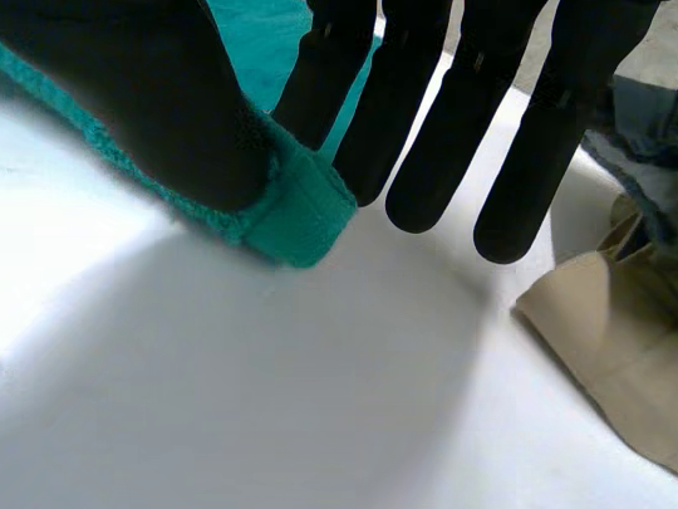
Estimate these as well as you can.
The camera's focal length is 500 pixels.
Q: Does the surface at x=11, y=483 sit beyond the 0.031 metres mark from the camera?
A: Yes.
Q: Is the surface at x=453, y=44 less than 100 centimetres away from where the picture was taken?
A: Yes.
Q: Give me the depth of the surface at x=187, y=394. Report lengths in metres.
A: Approx. 0.097 metres.
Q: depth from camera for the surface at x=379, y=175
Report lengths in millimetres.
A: Approx. 133 millimetres.
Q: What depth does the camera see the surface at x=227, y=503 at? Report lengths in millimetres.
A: Approx. 86 millimetres.
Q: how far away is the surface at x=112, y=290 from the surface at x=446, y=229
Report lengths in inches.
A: Approx. 4.6 inches.
